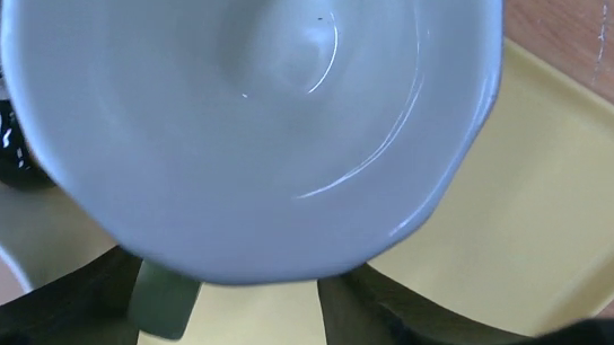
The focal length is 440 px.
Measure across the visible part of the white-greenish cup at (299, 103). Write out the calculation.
Physical size ≈ 8.1 cm
Edge pixels: (12, 103), (492, 103)
Size in the image = 492 - 12 = 480 px
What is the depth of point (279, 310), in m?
0.22
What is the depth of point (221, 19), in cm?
16.3
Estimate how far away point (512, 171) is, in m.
0.18
